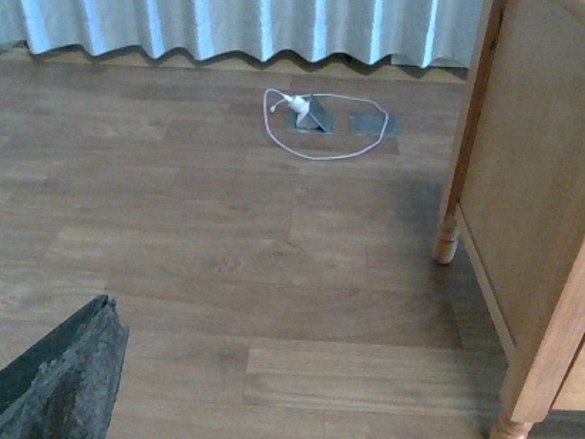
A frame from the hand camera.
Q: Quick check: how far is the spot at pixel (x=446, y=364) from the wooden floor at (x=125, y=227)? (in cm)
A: That's roughly 60.5cm.
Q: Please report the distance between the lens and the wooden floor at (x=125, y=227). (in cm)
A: Roughly 104.2cm.
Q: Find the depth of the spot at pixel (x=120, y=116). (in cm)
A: Estimated at 142.4cm.
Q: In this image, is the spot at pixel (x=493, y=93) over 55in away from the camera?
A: no
